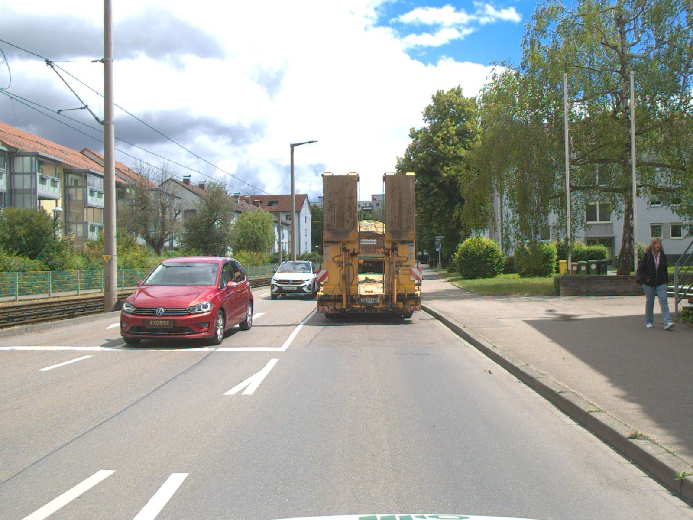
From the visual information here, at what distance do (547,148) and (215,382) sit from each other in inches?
855

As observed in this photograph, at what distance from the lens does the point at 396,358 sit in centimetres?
1159

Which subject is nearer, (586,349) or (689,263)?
(586,349)

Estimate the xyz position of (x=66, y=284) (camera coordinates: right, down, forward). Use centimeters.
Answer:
(-1445, 121, 3676)

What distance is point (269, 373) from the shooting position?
1010 cm

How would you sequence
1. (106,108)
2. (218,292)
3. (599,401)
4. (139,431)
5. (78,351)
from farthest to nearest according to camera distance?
1. (106,108)
2. (218,292)
3. (78,351)
4. (599,401)
5. (139,431)

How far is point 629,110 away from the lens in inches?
1147

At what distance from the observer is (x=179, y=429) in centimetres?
660

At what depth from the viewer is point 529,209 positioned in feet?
94.9

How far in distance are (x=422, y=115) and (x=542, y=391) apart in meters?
59.8

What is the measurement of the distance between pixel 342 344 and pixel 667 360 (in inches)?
233

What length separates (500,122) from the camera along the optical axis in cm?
3011

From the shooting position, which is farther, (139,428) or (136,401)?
(136,401)

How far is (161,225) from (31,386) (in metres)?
44.7

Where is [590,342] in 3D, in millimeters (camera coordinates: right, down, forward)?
(4199, 1350, 11875)

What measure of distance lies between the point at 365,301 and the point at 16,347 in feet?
24.4

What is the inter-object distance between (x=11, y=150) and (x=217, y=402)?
43220 mm

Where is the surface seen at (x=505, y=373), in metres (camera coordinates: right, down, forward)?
(2.31, 1.57, 10.07)

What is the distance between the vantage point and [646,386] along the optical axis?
25.7 feet

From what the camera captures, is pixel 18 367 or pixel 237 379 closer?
pixel 237 379

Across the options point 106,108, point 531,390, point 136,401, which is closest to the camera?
point 136,401

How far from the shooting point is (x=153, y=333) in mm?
12911

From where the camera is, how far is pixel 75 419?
720 cm
